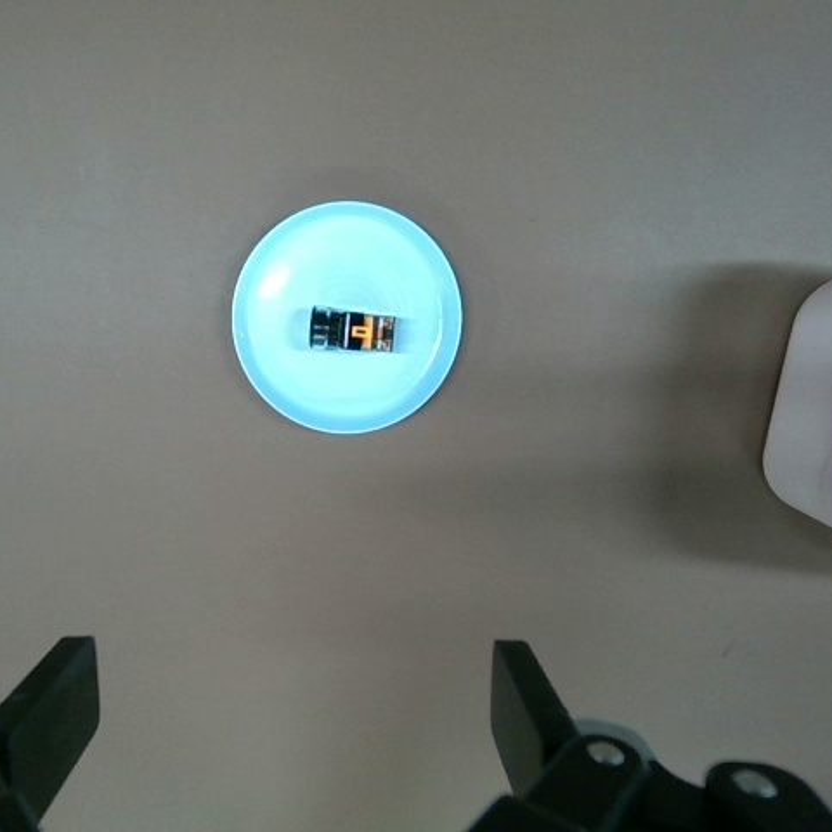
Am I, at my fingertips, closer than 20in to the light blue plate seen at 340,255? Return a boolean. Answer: true
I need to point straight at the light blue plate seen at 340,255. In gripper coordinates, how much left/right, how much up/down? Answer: right by 0.5in; up by 6.5in
